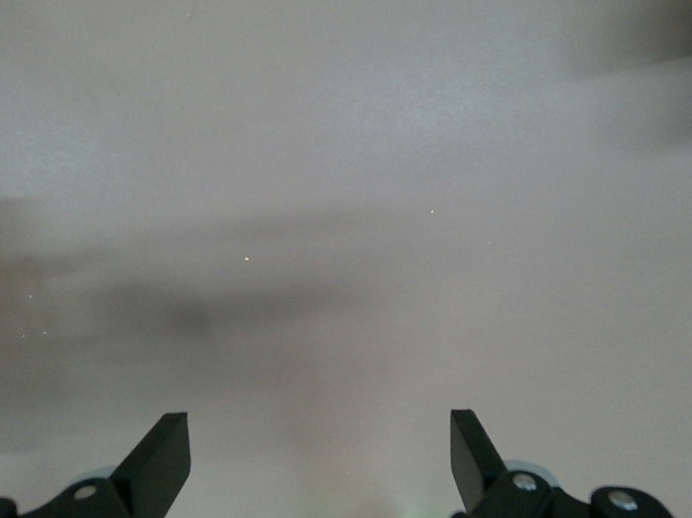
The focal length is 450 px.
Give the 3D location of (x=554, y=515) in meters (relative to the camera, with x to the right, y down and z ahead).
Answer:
(0.046, 0.057, 0.098)

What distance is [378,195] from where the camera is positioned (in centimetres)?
55.8

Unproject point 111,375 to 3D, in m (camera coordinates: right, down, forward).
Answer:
(-0.337, 0.168, 0.638)

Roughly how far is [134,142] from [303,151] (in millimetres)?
215

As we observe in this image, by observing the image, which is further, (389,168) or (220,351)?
(220,351)

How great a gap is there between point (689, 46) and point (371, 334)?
50.5 cm

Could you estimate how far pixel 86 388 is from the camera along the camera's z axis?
0.65 meters

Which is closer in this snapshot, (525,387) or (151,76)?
(151,76)

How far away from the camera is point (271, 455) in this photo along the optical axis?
0.65 metres

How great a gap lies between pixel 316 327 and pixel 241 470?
258 millimetres

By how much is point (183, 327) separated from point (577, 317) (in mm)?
529

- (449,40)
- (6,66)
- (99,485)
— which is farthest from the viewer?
(6,66)

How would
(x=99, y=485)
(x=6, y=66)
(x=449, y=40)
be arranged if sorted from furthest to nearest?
(x=6, y=66) > (x=449, y=40) > (x=99, y=485)

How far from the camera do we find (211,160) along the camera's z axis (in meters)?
0.56

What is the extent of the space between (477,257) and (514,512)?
49.4cm

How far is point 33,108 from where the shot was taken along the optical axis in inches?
21.93

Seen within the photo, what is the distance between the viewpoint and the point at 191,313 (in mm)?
609

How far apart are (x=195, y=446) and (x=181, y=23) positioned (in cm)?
57.2

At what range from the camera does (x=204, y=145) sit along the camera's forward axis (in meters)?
0.56

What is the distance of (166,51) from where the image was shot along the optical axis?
20.97 inches

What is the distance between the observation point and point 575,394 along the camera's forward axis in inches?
23.83

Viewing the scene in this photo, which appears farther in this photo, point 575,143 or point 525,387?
point 525,387

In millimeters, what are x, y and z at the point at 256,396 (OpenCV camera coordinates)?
(-127, 195, 633)
